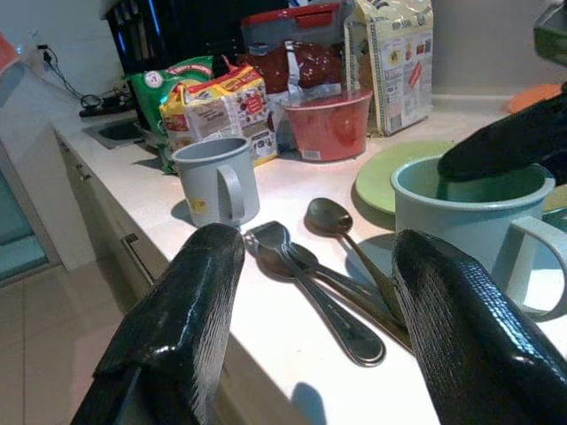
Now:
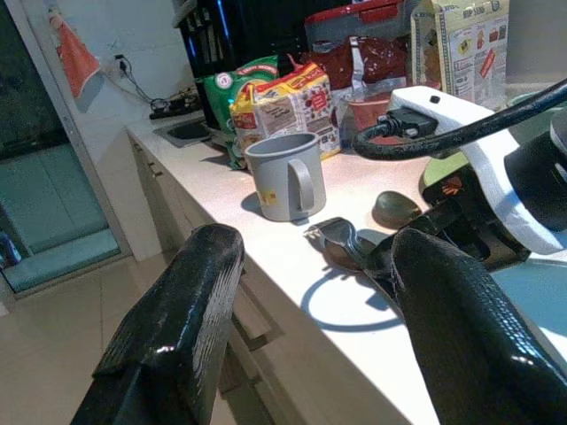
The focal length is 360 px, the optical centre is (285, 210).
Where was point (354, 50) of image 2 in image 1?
[290, 54]
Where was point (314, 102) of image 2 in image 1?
[249, 105]
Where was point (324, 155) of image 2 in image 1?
[260, 160]
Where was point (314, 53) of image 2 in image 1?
[251, 55]
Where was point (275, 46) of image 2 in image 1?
[210, 46]
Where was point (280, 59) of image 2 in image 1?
[215, 60]
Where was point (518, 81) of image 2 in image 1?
[444, 93]
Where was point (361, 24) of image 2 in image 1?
[298, 29]
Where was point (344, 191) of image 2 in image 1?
[278, 197]
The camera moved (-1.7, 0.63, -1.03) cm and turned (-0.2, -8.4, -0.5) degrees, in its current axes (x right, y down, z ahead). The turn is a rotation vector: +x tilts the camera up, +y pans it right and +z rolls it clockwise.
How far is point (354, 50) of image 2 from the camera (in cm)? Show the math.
Same point in image 1: (290, 54)
Lens distortion: small
With the camera's turn undone = (290, 54) rotated by (0.2, 8.4, 0.5) degrees = (345, 51)
Shift in x = 345 - 354 = -9 px, too small to triangulate
Estimated depth ≈ 54.6 cm
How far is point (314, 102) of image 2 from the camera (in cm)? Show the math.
Same point in image 1: (249, 105)
Lens distortion: small
With the camera's turn undone = (249, 105) rotated by (0.2, 8.4, 0.5) degrees = (303, 104)
Shift in x = 303 - 314 = -11 px
Pixels from centre = 303 - 285 = 18 px
Depth = (focal length * move right - pixels from centre * move ahead) / shift = (360 * (-1.7) - 18 * (-1.03)) / (-11) = (-612 - (-18.54)) / (-11) = -593.46 / (-11) = 54.0 cm
